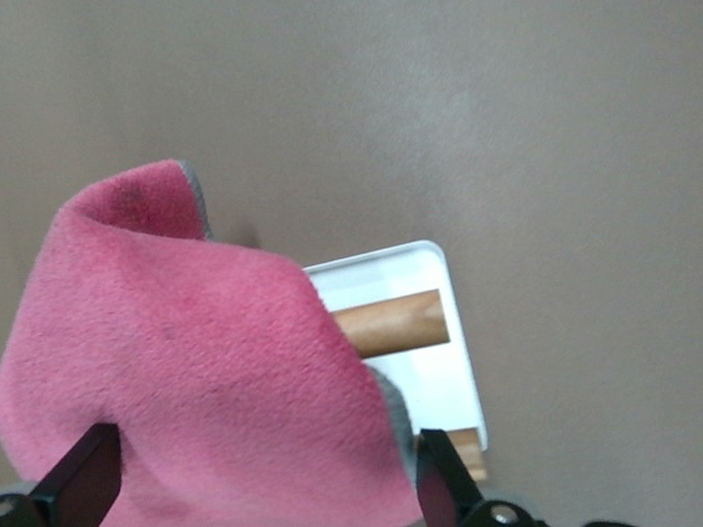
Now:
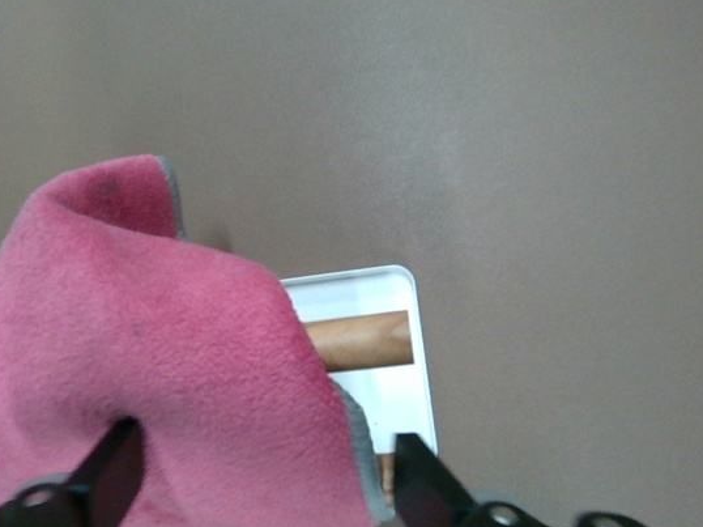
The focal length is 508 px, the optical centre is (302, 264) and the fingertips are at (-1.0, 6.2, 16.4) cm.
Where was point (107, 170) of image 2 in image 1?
[130, 179]
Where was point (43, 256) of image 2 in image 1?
[74, 269]
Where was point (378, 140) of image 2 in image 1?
[387, 112]
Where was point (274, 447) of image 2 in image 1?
[314, 439]
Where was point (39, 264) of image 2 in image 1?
[71, 277]
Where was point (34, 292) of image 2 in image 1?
[68, 304]
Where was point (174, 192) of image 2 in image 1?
[197, 195]
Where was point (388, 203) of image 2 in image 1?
[405, 174]
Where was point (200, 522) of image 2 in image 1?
[249, 517]
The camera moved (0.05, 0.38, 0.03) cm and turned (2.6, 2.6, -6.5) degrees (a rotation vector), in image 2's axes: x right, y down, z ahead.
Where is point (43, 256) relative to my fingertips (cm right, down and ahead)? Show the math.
Match in image 1: (74, 269)
Lens distortion: small
Without the rotation = (74, 269) rotated by (-2.6, -2.6, 6.5) degrees = (45, 265)
Shift in y = 265 - 256 = 9 px, too small to triangulate
Estimated depth ≈ 14.9 cm
Right of the camera = (x - centre x) * depth / focal length = (43 - 302) * 14.9 / 508 = -7.6 cm
Down from the camera = (y - centre y) * depth / focal length = (256 - 264) * 14.9 / 508 = -0.2 cm
Offset = (right, down, depth) - fingertips = (-7.6, -0.2, 14.9) - (-1.0, 6.2, 16.4) = (-6.6, -6.4, -1.5) cm
Between the fingers? no
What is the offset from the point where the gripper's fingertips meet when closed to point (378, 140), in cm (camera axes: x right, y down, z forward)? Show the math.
Match in image 1: (387, 112)
Lens distortion: small
Without the rotation = (387, 112) rotated by (-2.6, -2.6, 6.5) degrees = (378, 147)
Shift in y = 147 - 140 = 7 px, too small to triangulate
Estimated depth ≈ 27.2 cm
Right of the camera = (x - centre x) * depth / focal length = (378 - 302) * 27.2 / 508 = 4.1 cm
Down from the camera = (y - centre y) * depth / focal length = (140 - 264) * 27.2 / 508 = -6.6 cm
Offset = (right, down, depth) - fingertips = (4.1, -6.6, 27.2) - (-1.0, 6.2, 16.4) = (5.1, -12.8, 10.8) cm
Between the fingers? no
